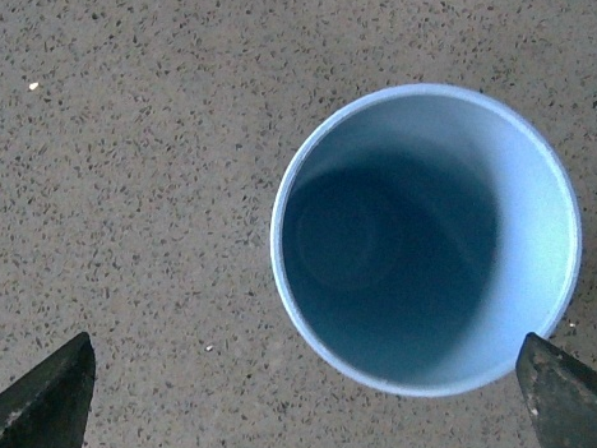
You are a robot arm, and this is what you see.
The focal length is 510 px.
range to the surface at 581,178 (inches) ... 9.5
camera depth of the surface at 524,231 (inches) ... 5.8
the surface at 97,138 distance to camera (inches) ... 8.6
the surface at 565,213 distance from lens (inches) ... 5.2
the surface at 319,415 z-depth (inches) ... 8.7
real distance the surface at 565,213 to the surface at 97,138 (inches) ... 7.1
